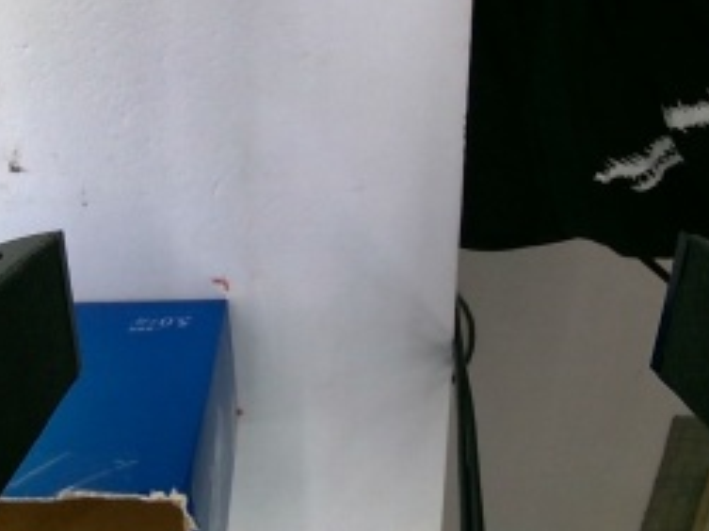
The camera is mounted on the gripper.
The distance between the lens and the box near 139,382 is 29.5 cm.
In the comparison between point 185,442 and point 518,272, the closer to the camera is point 185,442.
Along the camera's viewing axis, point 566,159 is 43.0 cm out.
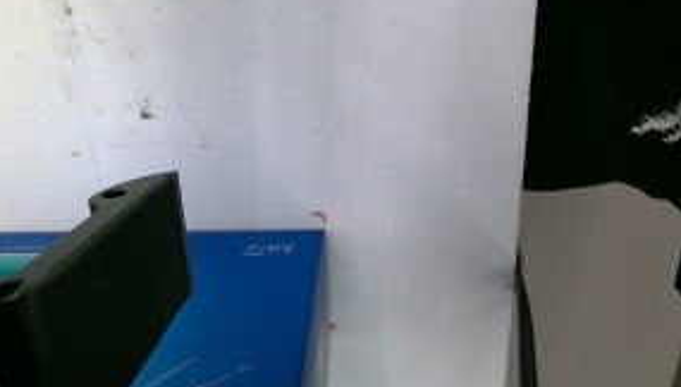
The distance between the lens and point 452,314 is 41.0 cm.
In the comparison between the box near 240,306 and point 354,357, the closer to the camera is the box near 240,306.
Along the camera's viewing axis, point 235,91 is 35.0 cm out.
